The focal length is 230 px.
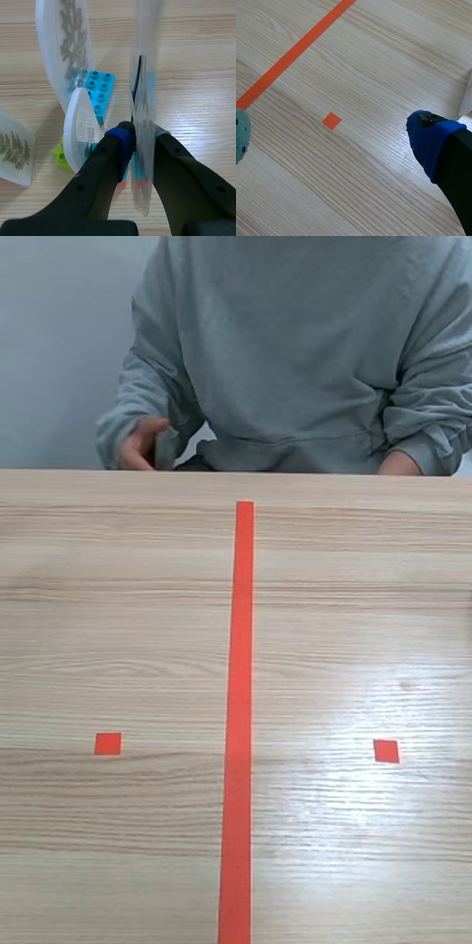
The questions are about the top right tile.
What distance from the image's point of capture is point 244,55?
0.342 m

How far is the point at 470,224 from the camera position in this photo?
84mm

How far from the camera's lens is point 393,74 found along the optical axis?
0.341 meters

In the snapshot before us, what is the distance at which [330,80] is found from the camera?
0.333 meters

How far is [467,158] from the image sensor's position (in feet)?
0.271

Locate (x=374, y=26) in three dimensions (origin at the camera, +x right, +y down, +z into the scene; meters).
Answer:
(0.035, -0.152, 0.373)

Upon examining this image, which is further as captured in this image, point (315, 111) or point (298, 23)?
point (298, 23)

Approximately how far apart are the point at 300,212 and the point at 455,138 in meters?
0.229

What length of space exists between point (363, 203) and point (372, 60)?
0.677ft

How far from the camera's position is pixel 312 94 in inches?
12.70

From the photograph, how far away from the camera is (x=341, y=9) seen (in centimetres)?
38.5

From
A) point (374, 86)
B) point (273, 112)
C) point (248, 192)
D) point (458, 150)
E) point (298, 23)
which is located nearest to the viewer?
point (458, 150)

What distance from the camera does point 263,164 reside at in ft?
0.931

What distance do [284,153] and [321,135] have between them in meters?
0.053

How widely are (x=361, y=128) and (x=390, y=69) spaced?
0.104m

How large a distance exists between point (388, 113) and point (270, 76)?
181 mm

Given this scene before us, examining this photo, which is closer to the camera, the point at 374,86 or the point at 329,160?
the point at 329,160

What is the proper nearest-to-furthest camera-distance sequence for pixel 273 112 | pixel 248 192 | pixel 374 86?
pixel 248 192 → pixel 273 112 → pixel 374 86

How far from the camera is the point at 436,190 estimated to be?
0.282 meters

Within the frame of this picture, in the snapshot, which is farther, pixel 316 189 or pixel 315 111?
pixel 315 111

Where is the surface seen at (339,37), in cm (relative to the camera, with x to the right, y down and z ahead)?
(-2.4, -13.0, 36.2)

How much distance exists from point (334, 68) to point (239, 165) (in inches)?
7.33

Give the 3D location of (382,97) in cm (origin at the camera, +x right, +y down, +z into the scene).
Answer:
(4.1, -3.0, 32.6)
